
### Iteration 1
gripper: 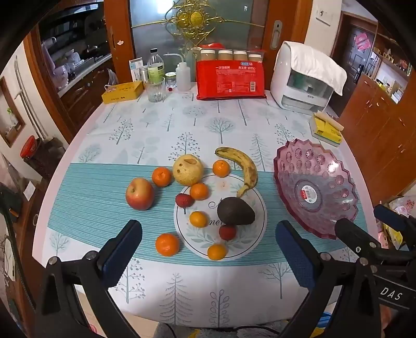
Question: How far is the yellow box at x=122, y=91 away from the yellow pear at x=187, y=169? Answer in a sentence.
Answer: The real-world distance between the yellow box at x=122, y=91 and the yellow pear at x=187, y=169 is approximately 53.4 cm.

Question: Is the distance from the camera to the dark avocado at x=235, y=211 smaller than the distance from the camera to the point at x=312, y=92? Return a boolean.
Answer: true

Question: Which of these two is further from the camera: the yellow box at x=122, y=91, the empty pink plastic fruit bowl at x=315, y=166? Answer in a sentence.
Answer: Looking at the yellow box at x=122, y=91 and the empty pink plastic fruit bowl at x=315, y=166, the one further back is the yellow box.

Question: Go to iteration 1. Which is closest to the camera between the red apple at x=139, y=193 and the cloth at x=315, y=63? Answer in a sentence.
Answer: When the red apple at x=139, y=193 and the cloth at x=315, y=63 are compared by distance to the camera, the closer is the red apple.

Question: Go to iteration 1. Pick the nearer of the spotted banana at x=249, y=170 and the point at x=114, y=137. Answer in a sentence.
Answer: In the comparison between the spotted banana at x=249, y=170 and the point at x=114, y=137, the closer to the camera is the spotted banana at x=249, y=170.


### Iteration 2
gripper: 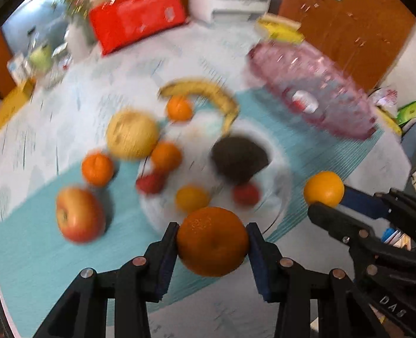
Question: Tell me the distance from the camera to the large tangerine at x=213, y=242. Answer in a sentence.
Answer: The large tangerine at x=213, y=242 is at a depth of 9.3 cm.

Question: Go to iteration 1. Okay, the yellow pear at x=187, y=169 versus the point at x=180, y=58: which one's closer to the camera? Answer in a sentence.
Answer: Out of the yellow pear at x=187, y=169 and the point at x=180, y=58, closest to the camera is the yellow pear at x=187, y=169.


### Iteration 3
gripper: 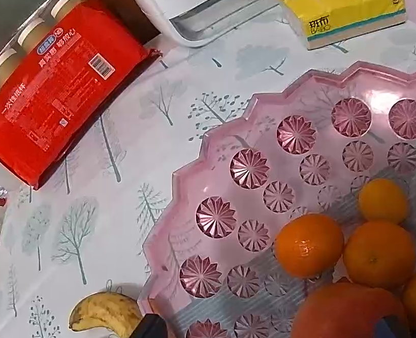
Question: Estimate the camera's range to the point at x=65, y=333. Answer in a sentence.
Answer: The point at x=65, y=333 is at a depth of 29.1 cm.

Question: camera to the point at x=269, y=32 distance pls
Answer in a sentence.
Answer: The point at x=269, y=32 has a depth from the camera of 40.5 cm.


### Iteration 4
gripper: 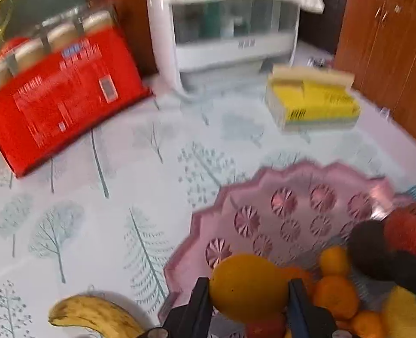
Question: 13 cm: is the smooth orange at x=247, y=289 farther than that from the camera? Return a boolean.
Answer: false

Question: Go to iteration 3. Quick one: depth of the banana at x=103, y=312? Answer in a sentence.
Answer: The banana at x=103, y=312 has a depth from the camera of 24.0 cm.


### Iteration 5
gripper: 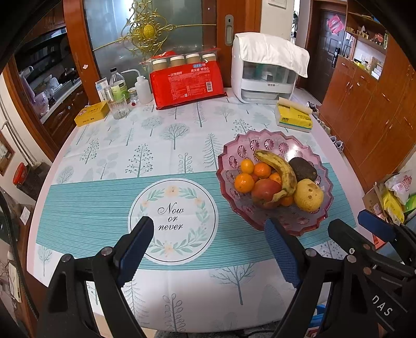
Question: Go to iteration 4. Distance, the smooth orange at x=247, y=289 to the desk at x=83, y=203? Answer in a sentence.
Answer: Taking depth into account, the smooth orange at x=247, y=289 and the desk at x=83, y=203 are 30.4 cm apart.

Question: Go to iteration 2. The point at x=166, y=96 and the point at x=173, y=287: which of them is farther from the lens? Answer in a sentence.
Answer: Given the point at x=166, y=96 and the point at x=173, y=287, the farther one from the lens is the point at x=166, y=96.

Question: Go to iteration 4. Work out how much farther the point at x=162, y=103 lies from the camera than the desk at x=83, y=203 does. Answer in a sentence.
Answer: The range offset of the point at x=162, y=103 beyond the desk at x=83, y=203 is 15.1 cm.

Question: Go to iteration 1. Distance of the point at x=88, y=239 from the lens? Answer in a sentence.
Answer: The scene depth at the point at x=88, y=239 is 28.0 cm.

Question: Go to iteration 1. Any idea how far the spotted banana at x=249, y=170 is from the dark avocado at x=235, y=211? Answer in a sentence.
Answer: Measured in 3D, the distance from the spotted banana at x=249, y=170 to the dark avocado at x=235, y=211 is 12.1 cm.

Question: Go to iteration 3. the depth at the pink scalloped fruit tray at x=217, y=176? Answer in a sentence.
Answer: Looking through the camera, the pink scalloped fruit tray at x=217, y=176 is about 22.4 cm away.

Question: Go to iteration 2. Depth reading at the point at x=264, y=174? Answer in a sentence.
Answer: The depth of the point at x=264, y=174 is 23.7 cm.

